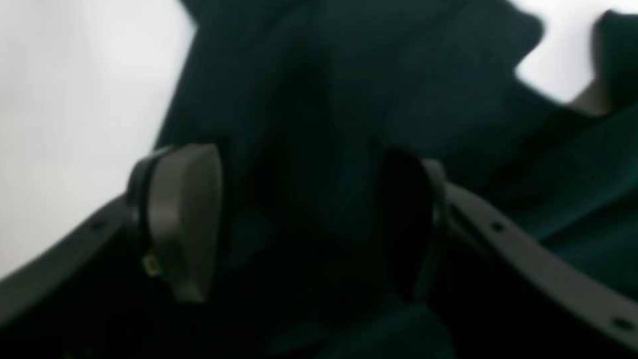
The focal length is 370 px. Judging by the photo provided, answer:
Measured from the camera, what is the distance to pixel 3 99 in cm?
14.3

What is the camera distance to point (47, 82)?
0.149 metres

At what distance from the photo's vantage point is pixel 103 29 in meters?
0.159

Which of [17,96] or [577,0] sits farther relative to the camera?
[577,0]

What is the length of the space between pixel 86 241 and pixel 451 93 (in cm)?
15.0

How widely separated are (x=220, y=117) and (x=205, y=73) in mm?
19

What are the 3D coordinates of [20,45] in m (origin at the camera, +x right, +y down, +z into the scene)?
(-0.126, -0.056, 0.148)

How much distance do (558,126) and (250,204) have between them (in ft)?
0.487

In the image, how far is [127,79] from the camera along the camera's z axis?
0.518 ft

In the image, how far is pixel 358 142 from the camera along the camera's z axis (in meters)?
0.148

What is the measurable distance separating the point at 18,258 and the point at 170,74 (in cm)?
9.7

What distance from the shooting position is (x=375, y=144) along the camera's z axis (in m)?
0.151

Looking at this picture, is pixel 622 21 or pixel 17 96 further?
pixel 622 21

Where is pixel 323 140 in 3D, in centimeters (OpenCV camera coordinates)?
(0.2, -1.5, 14.5)

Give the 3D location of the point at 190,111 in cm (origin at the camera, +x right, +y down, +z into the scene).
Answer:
(-4.9, -2.6, 13.8)

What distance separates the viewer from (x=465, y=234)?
0.077 meters

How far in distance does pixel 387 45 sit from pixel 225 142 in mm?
80

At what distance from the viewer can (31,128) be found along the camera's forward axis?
0.144 meters

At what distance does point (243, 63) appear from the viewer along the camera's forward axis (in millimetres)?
142

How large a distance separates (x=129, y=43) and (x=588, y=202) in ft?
0.696

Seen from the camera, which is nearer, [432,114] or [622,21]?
[432,114]
